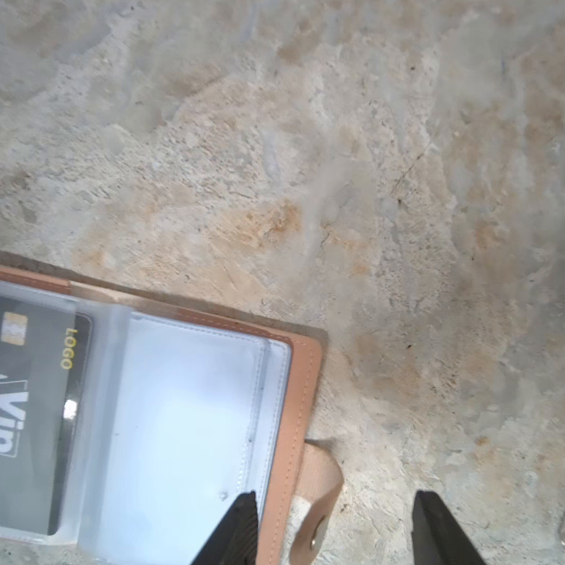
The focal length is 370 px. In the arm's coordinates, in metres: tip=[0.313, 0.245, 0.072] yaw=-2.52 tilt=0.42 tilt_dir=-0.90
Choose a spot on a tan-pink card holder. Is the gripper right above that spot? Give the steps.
Tan-pink card holder: pixel (309, 383)
Spot straight below the gripper: (333, 429)
Error right in the picture ≈ -0.010 m
Error up in the picture ≈ 0.018 m
Picture right, in the arm's axes = (cos(yaw), sin(yaw)) = (cos(-2.52), sin(-2.52)) = (-0.813, -0.582)
Picture up, in the arm's axes = (-sin(yaw), cos(yaw)) = (0.582, -0.813)
Move = error right × picture right + error up × picture up = -0.010 × (-0.813, -0.582) + 0.018 × (0.582, -0.813) = (0.019, -0.009) m
New position = tip + move = (0.313, 0.245) + (0.019, -0.009) = (0.332, 0.236) m
Distance to move = √(0.019² + (-0.009)²) = 0.021 m
Lined up (within 0.02 m)? 0.021 ≥ 0.02, so no
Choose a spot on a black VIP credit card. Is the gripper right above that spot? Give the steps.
Black VIP credit card: pixel (0, 405)
Spot straight below the gripper: (333, 429)
Error right in the picture ≈ -0.133 m
Error up in the picture ≈ 0.012 m
Picture right, in the arm's axes = (cos(yaw), sin(yaw)) = (cos(-2.52), sin(-2.52)) = (-0.813, -0.582)
Picture up, in the arm's axes = (-sin(yaw), cos(yaw)) = (0.582, -0.813)
Move = error right × picture right + error up × picture up = -0.133 × (-0.813, -0.582) + 0.012 × (0.582, -0.813) = (0.115, 0.068) m
New position = tip + move = (0.313, 0.245) + (0.115, 0.068) = (0.428, 0.313) m
Distance to move = √(0.115² + 0.068²) = 0.134 m
Lined up (within 0.02 m)? 0.134 ≥ 0.02, so no
